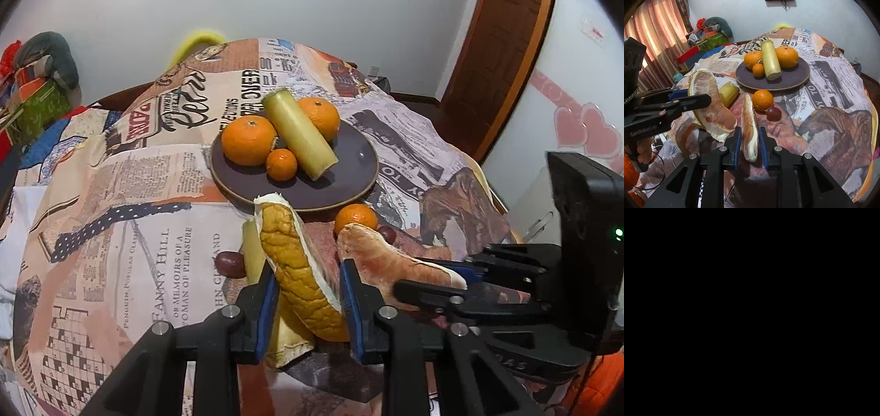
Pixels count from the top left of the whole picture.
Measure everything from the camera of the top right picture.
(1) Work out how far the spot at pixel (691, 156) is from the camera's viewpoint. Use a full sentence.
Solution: The range from the camera to the spot at pixel (691, 156) is 2.5 inches.
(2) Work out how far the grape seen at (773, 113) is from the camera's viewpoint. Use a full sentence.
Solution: The range from the camera to the grape seen at (773, 113) is 5.8 inches.
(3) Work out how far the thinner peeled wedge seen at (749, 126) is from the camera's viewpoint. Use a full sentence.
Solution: The range from the camera to the thinner peeled wedge seen at (749, 126) is 4.4 inches.
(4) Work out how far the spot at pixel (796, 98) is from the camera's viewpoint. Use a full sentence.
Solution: The range from the camera to the spot at pixel (796, 98) is 6.7 inches.
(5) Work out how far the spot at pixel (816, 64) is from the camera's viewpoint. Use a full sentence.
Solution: The range from the camera to the spot at pixel (816, 64) is 8.7 inches.
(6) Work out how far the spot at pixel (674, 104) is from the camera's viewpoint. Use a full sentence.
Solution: The range from the camera to the spot at pixel (674, 104) is 3.2 inches.
